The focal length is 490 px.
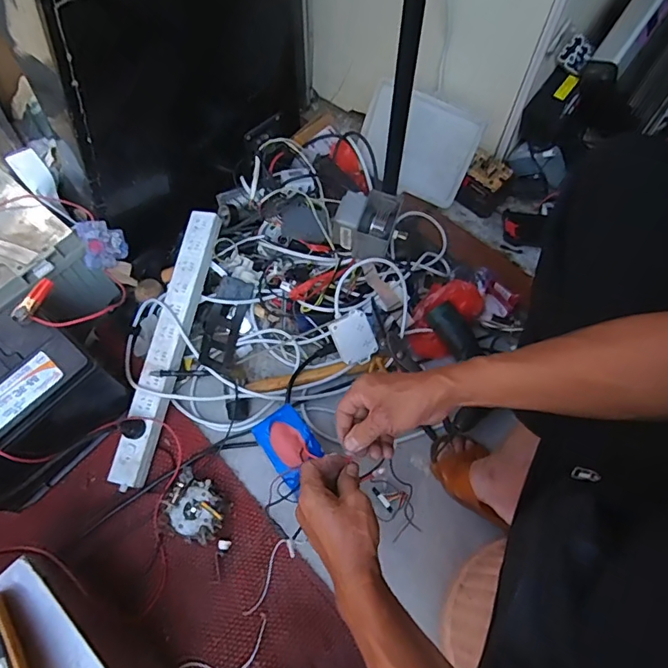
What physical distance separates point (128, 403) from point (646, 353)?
28.52 inches

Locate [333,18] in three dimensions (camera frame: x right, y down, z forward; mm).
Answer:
(-1, -650, 1002)

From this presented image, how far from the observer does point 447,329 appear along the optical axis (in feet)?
2.80

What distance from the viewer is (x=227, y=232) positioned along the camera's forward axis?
938 mm

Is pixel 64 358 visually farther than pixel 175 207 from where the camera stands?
No

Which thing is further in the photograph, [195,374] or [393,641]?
[195,374]

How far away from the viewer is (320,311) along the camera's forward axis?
859 mm

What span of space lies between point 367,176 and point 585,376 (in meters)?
0.67

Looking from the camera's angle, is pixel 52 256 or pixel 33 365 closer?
pixel 33 365

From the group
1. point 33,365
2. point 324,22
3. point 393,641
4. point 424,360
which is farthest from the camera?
point 324,22

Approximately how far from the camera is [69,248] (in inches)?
30.38

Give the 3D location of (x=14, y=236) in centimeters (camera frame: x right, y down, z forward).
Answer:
(-49.7, -15.2, 75.6)

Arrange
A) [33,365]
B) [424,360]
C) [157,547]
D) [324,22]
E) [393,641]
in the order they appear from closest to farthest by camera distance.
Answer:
[393,641], [33,365], [157,547], [424,360], [324,22]

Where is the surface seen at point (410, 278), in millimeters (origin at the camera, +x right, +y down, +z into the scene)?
(142, -102, 902)

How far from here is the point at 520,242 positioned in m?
0.96

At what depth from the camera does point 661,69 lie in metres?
0.90

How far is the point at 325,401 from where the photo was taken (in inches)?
33.59

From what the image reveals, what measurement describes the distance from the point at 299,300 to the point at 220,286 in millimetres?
156

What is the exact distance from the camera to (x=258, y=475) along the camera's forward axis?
2.612ft

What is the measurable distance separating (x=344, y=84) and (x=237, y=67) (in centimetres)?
26.1

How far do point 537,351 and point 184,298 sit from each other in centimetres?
60.0

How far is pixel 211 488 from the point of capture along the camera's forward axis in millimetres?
772

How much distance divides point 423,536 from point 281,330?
0.43m
